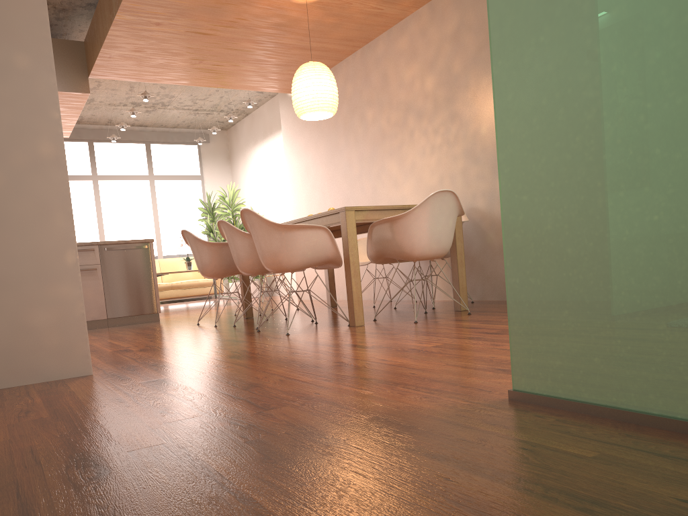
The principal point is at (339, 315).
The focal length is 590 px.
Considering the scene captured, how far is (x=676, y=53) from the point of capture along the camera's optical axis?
46.3 inches

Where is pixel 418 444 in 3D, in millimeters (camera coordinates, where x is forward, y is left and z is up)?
(1330, -176, -289)

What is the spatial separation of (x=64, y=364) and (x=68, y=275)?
0.42 metres

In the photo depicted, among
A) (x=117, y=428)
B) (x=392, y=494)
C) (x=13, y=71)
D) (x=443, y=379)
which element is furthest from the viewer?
(x=13, y=71)

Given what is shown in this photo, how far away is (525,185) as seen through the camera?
5.04 feet

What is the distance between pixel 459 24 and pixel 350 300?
2.90 m

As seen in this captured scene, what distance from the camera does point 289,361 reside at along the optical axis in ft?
9.01

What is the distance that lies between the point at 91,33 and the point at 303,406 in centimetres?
605

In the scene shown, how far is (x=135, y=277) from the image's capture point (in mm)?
6326

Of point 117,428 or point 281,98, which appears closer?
point 117,428

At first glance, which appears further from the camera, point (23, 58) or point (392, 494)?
point (23, 58)

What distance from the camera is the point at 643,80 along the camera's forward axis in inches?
48.7

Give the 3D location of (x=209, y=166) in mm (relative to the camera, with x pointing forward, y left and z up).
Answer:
(11952, 2626, 3009)

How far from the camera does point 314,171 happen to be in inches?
306

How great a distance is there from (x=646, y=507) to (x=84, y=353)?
8.47 feet

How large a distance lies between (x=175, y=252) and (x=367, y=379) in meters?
10.2

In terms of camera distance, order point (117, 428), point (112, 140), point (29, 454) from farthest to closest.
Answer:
point (112, 140) → point (117, 428) → point (29, 454)

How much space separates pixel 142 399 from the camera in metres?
2.14

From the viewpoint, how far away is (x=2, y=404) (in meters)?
2.28

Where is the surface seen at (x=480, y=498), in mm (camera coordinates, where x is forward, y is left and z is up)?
(1002, -238, -310)

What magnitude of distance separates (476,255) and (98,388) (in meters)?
3.77

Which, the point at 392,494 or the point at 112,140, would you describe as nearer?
the point at 392,494

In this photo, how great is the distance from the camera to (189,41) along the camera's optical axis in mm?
5954
